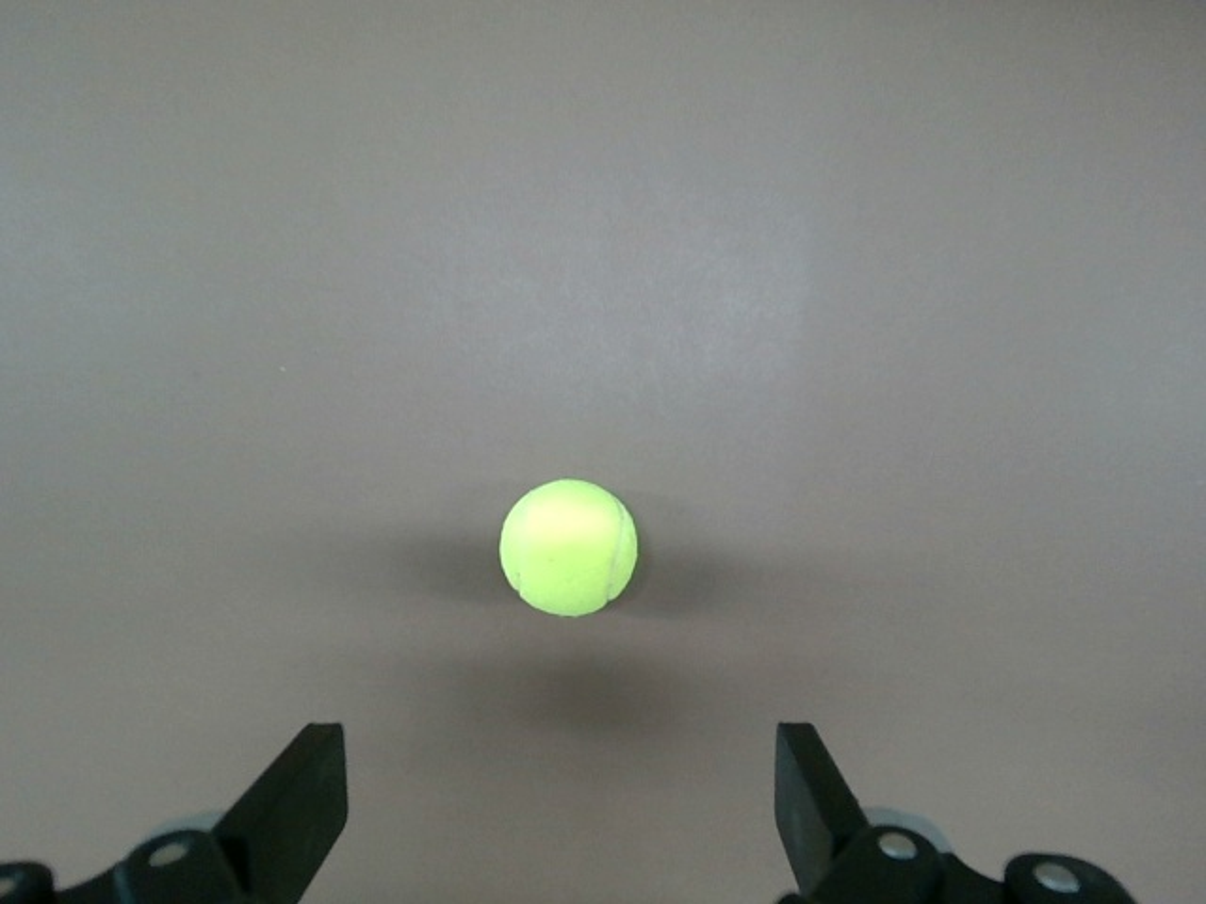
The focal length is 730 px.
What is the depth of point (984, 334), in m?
0.378
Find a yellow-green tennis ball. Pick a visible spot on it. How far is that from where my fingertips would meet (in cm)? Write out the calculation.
Where the fingertips would meet: at (562, 736), depth ≈ 16.4 cm
Yellow-green tennis ball: at (568, 547), depth ≈ 33.8 cm
Ahead = object depth − fingertip depth = 33.8 − 16.4 = 17.4 cm
Right of the fingertips ≈ -0.8 cm
Down from the fingertips ≈ -2.2 cm
Distance = √(ahead² + right² + down²) = √(17.4² + (-0.8)² + (-2.2)²) = 17.6 cm
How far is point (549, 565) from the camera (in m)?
0.339
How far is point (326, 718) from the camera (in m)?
0.395
